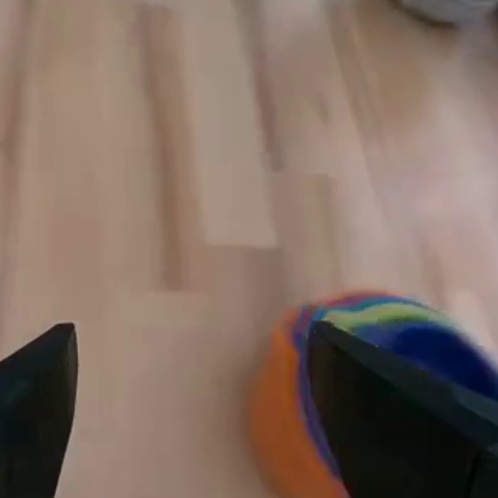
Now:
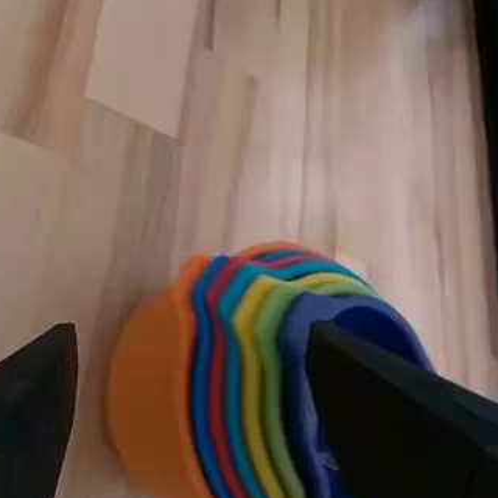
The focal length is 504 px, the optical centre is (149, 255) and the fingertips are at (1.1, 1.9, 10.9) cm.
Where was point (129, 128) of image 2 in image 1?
[242, 253]
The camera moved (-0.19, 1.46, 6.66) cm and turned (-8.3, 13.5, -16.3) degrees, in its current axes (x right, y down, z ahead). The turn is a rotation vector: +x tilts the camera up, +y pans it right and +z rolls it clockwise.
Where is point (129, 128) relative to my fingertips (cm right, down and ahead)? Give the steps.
In image 1: (242, 253)
Lens distortion: small
Without the rotation = (242, 253) rotated by (8.3, -13.5, 16.3) degrees = (131, 190)
Shift in y = 190 - 128 = 62 px
Pixels from centre = 190 - 255 = -65 px
Depth = (focal length * move down - pixels from centre * move ahead) / shift = (504 * 1.46 - (-65) * 6.66) / 62 = (735.84 - (-432.9)) / 62 = 1168.74 / 62 = 18.9 cm
Right of the camera = (x - centre x) * depth / focal length = (129 - 149) * 18.9 / 504 = -0.8 cm
Down from the camera = (y - centre y) * depth / focal length = (128 - 255) * 18.9 / 504 = -4.8 cm
Offset = (right, down, depth) - fingertips = (-0.8, -4.8, 18.9) - (1.1, 1.9, 10.9) = (-1.9, -6.7, 8.0) cm
If I closed now, would that point be between the fingertips? no
